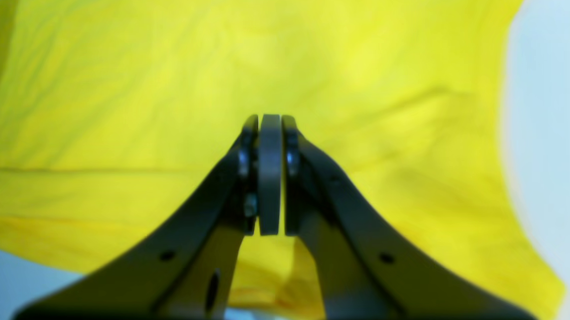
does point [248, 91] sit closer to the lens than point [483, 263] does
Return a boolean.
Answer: False
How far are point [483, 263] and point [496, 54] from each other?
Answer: Estimated: 13.9 cm.
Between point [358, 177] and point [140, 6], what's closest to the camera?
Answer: Pretty sure it's point [358, 177].
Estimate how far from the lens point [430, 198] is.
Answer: It's roughly 19.8 cm from the lens.
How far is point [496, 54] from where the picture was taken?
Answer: Roughly 18.6 cm from the viewpoint.
